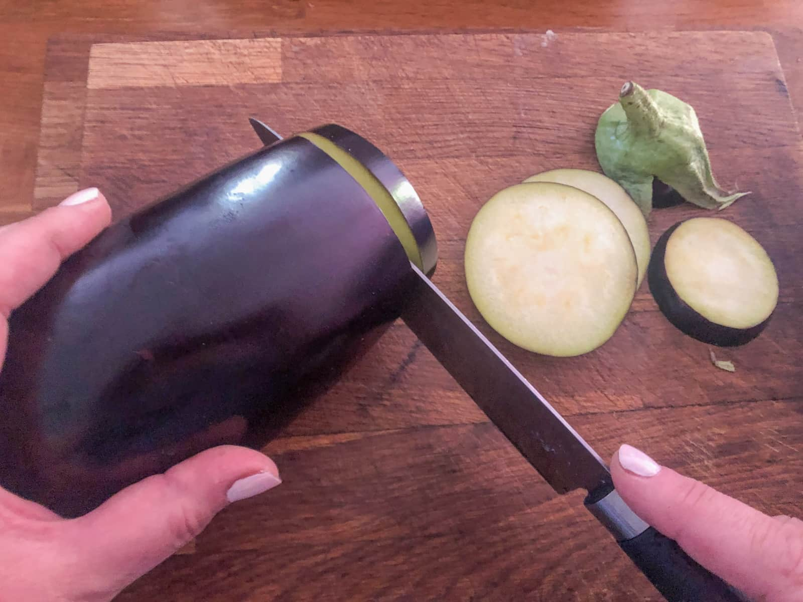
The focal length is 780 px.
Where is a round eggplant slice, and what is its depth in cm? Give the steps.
Location: (550, 267)
Edges: (492, 198), (608, 338)
Span in pixels = √((608 - 492)² + (338 - 198)²) = 182 px
Real span ≈ 8.2 cm
Distance = focal length · real span / span in pixels = 780 · 8.2 / 182 = 35.1 cm
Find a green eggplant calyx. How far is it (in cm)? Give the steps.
Location: (657, 148)
Edges: (609, 107), (722, 208)
Span in pixels = √((722 - 609)² + (208 - 107)²) = 152 px
Real span ≈ 7.3 cm
Distance = focal length · real span / span in pixels = 780 · 7.3 / 152 = 37.5 cm
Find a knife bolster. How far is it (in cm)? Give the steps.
Location: (618, 517)
Edges: (596, 501), (640, 534)
Span in pixels = √((640 - 596)² + (534 - 501)²) = 55 px
Real span ≈ 2.0 cm
Distance = focal length · real span / span in pixels = 780 · 2.0 / 55 = 28.4 cm
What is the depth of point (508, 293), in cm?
35.3
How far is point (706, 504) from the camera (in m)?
0.282
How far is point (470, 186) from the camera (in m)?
0.382
